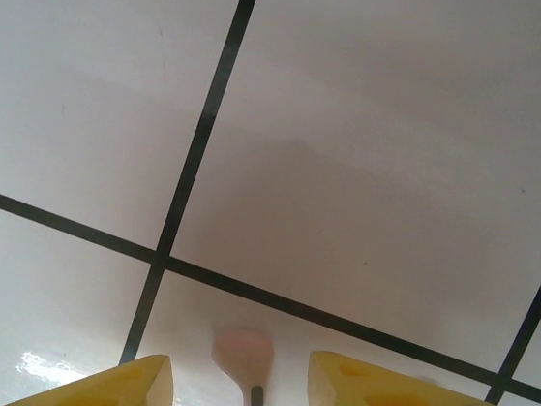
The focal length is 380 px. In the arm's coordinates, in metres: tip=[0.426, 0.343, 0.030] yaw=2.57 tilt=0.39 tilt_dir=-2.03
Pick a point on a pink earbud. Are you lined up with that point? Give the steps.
Pink earbud: pixel (246, 367)
Where the gripper would land: (241, 352)
Error right in the image ≈ 0.001 m
Error up in the image ≈ -0.004 m
Image right, in the arm's axes = (cos(yaw), sin(yaw)) = (cos(2.57), sin(2.57)) = (-0.841, 0.541)
Image up, in the arm's axes = (-sin(yaw), cos(yaw)) = (-0.541, -0.841)
Move = error right * image right + error up * image up = 0.001 * (-0.841, 0.541) + (-0.004) * (-0.541, -0.841) = (0.001, 0.004) m
Goal = tip + move = (0.426, 0.343) + (0.001, 0.004) = (0.427, 0.347) m
Distance to move = sqrt(0.001^2 + 0.004^2) = 0.004 m
Lined up (within 0.02 m)? 0.004 < 0.02, so yes
